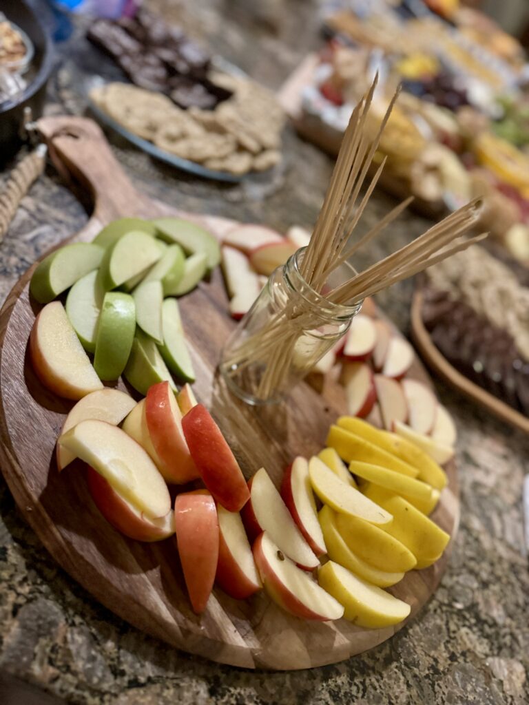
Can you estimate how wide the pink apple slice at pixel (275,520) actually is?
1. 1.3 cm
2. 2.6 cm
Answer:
2
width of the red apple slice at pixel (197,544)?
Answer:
2.0 cm
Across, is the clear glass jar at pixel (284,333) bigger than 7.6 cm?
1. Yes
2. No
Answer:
2
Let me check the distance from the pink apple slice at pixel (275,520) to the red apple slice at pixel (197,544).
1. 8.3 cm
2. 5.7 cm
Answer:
2
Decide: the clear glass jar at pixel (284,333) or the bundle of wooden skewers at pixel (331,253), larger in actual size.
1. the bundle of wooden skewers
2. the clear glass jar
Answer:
1
